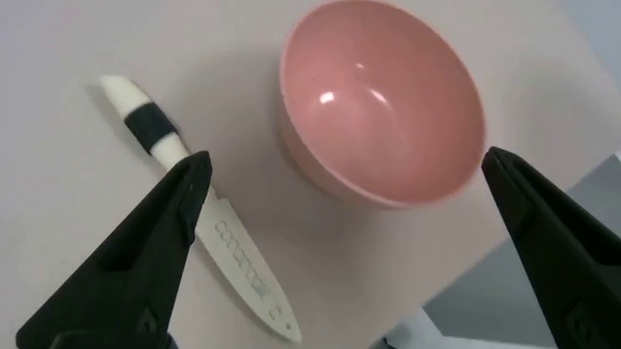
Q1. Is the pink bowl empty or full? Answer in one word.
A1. Empty

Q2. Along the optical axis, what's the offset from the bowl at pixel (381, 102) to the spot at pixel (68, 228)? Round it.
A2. -8 cm

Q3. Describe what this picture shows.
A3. A pink bowl and a white knife with a black band lie on a pale surface between two dark gripper fingers.

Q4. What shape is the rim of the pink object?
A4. Round

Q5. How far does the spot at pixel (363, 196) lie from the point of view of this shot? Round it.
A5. 20 cm

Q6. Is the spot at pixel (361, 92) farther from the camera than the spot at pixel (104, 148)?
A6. yes

